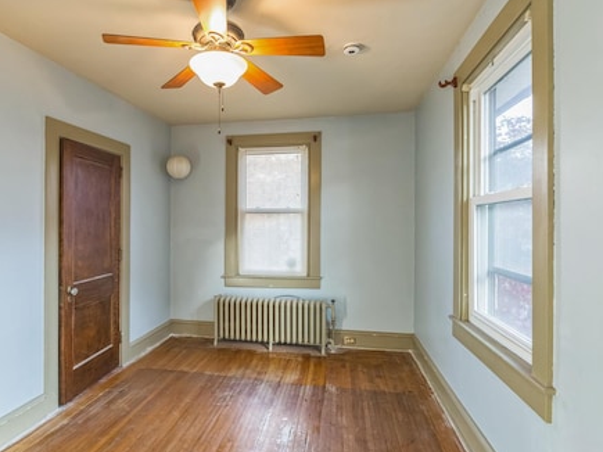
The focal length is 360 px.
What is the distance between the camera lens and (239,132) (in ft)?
13.6

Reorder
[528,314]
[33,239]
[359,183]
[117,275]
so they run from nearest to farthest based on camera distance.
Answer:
[528,314] < [33,239] < [117,275] < [359,183]

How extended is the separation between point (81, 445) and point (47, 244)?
1333 millimetres

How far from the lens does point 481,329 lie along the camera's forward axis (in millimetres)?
2243

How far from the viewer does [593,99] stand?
125 centimetres

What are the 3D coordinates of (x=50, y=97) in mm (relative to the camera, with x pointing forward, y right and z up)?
(2446, -1817, 927)

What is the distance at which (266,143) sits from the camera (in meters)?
4.13

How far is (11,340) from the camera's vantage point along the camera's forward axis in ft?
7.02

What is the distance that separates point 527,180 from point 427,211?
1605 mm

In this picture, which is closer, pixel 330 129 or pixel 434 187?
pixel 434 187

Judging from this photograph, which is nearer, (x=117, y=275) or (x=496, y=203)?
(x=496, y=203)

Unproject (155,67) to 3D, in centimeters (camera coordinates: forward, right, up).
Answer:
(261, -110, 119)

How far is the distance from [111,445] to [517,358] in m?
2.30

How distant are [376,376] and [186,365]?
5.80 ft

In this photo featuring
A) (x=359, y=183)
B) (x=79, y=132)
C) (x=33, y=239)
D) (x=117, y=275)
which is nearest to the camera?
(x=33, y=239)

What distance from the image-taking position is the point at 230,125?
4.16 m

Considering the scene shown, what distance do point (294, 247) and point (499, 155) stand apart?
8.00 ft

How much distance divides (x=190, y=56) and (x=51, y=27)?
836 millimetres

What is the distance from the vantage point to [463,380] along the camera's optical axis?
2.44m

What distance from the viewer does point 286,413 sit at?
2629 mm

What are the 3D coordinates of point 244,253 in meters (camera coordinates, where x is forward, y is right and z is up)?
(4.23, -0.69, -0.32)

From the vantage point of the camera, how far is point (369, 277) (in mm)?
4077
